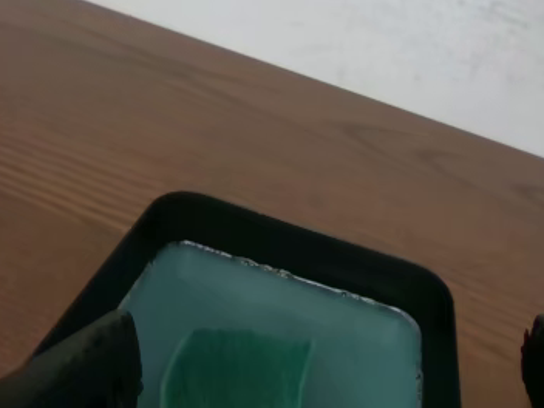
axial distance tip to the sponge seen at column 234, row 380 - 9.1 cm
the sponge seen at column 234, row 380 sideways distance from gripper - left by 4.5 cm
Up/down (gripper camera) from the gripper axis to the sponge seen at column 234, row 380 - down
